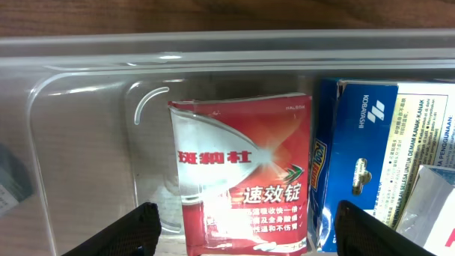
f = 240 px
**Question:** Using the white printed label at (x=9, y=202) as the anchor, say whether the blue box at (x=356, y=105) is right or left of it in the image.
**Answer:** right

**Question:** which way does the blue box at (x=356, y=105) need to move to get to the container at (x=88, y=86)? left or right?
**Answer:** left

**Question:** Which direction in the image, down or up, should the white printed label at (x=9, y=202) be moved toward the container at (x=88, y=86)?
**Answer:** up

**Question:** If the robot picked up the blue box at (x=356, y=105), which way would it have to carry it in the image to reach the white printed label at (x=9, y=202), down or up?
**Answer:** down

